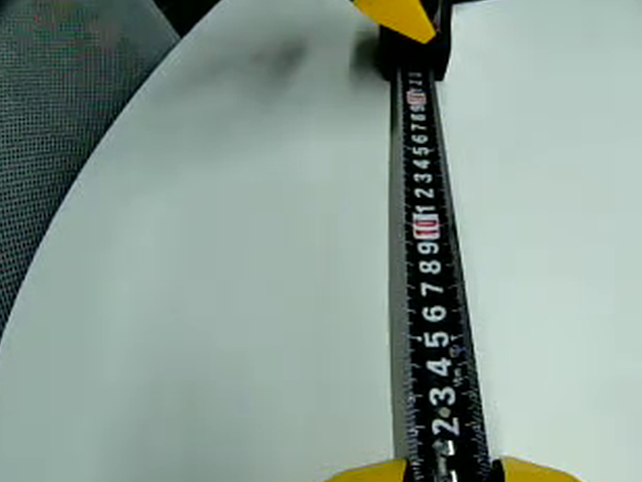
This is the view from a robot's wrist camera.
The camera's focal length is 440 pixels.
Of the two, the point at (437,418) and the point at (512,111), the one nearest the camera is the point at (437,418).
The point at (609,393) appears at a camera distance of 12.5 cm.
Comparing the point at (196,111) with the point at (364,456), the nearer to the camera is the point at (364,456).
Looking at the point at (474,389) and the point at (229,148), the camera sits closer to the point at (474,389).
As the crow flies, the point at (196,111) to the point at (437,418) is 25.7 cm.
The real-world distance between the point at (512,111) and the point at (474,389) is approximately 18.2 cm.
